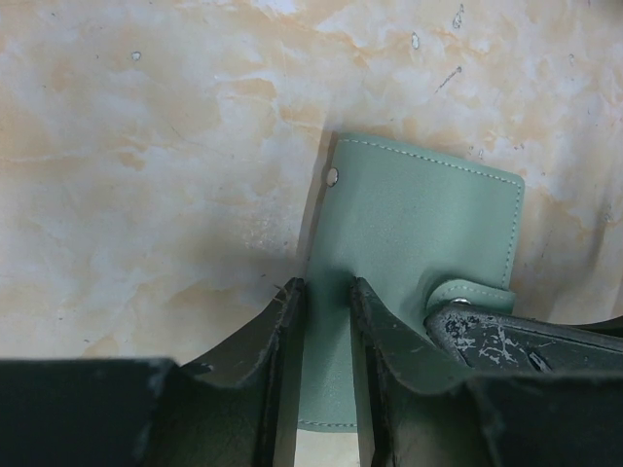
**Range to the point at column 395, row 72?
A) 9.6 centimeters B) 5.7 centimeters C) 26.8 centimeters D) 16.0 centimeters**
D

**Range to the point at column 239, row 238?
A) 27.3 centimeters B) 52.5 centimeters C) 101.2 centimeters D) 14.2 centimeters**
D

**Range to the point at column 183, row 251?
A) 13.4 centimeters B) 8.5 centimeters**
A

